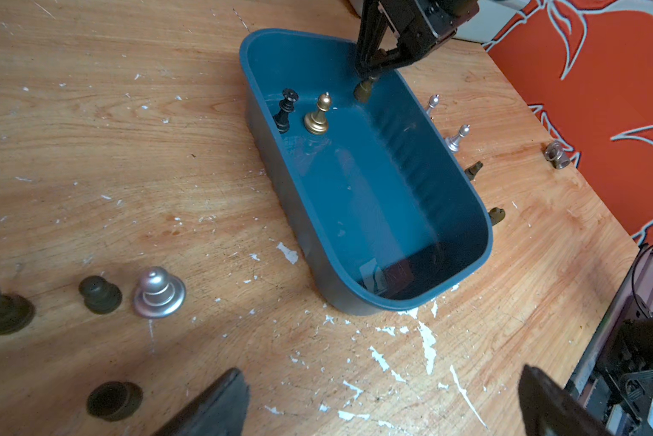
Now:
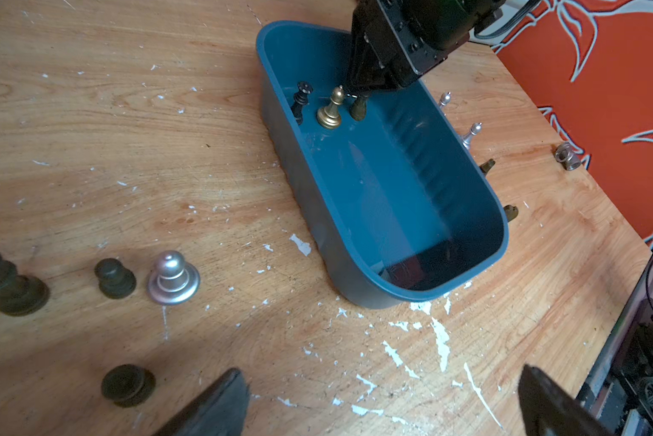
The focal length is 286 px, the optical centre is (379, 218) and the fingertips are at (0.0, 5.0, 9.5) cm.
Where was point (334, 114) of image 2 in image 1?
[321, 120]
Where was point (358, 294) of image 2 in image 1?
[344, 302]
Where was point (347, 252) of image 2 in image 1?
[329, 263]
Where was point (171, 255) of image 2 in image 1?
[154, 272]
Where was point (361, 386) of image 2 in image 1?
[348, 392]
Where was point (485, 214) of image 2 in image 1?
[470, 217]
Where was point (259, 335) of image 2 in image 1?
[246, 345]
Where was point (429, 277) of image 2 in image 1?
[415, 282]
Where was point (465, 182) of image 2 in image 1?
[451, 186]
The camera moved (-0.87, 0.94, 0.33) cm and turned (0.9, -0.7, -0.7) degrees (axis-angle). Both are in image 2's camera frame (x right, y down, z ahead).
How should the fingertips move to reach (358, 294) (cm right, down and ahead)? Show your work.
In image 1: (344, 302)
Lens distortion: small
Corrected for the turn = (344, 302) rotated by (-0.9, 0.7, 0.7) degrees = (346, 306)
Shift in x = 346 - 358 = -12 px
Pixels from centre = 346 - 379 = -33 px
Depth = (focal length * move right - pixels from centre * move ahead) / shift = (286 * (-0.87) - (-33) * 0.33) / (-12) = (-248.82 - (-10.89)) / (-12) = -237.93 / (-12) = 19.8 cm
Right of the camera ≈ -1.5 cm
Down from the camera ≈ 4.9 cm
Offset = (right, down, depth) - fingertips = (-1.5, 4.9, 19.8) - (0.0, 5.0, 9.5) = (-1.5, -0.1, 10.3) cm
Between the fingers? no
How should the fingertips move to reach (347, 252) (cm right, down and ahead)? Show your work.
In image 1: (329, 263)
Lens distortion: small
Corrected for the turn = (329, 263) rotated by (-0.9, 0.7, 0.7) degrees = (332, 267)
Shift in x = 332 - 347 = -15 px
Pixels from centre = 332 - 379 = -47 px
Depth = (focal length * move right - pixels from centre * move ahead) / shift = (286 * (-0.87) - (-47) * 0.33) / (-15) = (-248.82 - (-15.51)) / (-15) = -233.31 / (-15) = 15.6 cm
Right of the camera ≈ -1.8 cm
Down from the camera ≈ 1.7 cm
Offset = (right, down, depth) - fingertips = (-1.8, 1.7, 15.6) - (0.0, 5.0, 9.5) = (-1.8, -3.3, 6.1) cm
Between the fingers? no
